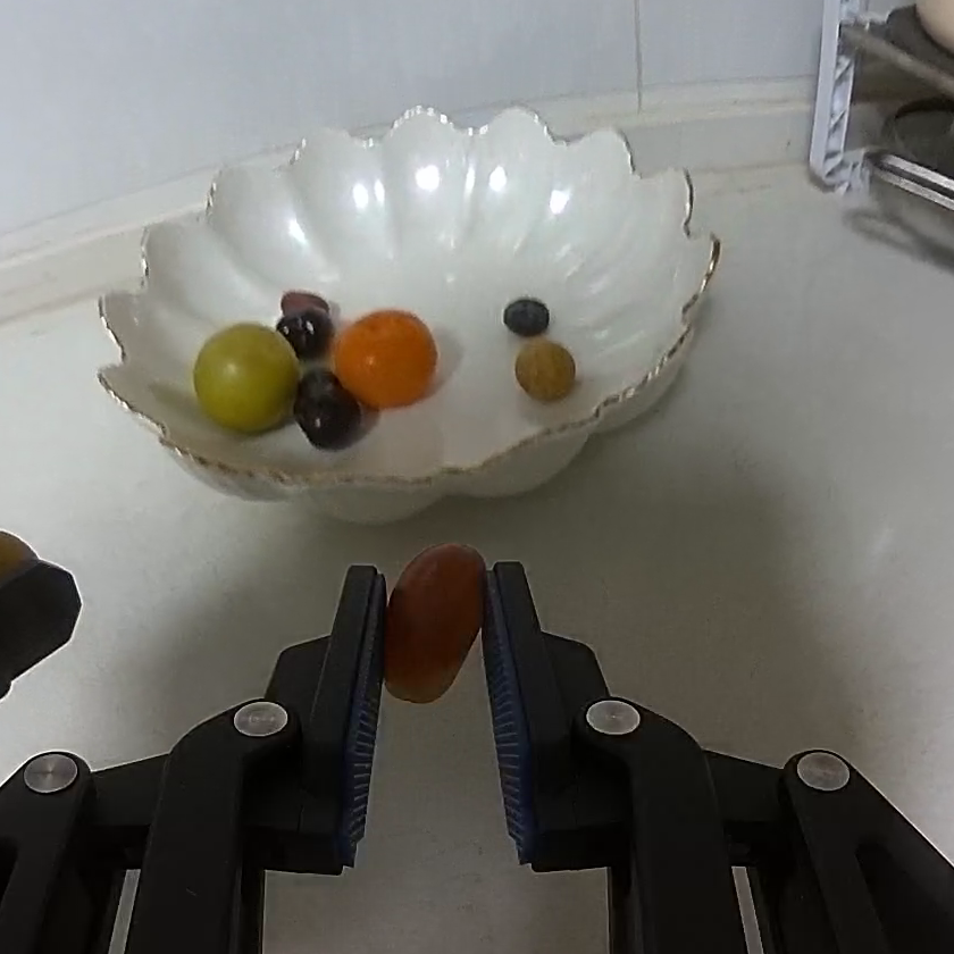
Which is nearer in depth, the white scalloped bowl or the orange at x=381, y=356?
orange
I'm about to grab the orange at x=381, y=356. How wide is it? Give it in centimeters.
4.4
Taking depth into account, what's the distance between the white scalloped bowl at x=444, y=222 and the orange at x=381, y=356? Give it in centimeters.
14.2
